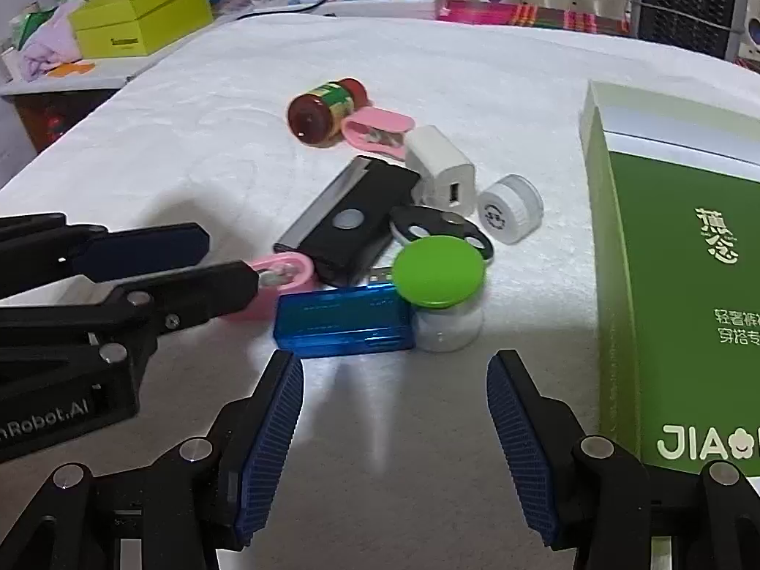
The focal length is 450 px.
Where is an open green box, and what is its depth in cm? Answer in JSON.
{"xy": [613, 269], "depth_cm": 15.2}
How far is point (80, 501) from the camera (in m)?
0.052
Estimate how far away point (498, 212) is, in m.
0.192
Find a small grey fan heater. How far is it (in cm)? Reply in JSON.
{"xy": [690, 3], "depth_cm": 30.2}
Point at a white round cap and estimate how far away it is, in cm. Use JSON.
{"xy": [509, 209], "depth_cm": 18.5}
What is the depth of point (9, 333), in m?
0.082
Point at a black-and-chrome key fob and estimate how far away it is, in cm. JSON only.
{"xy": [437, 225], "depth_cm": 18.5}
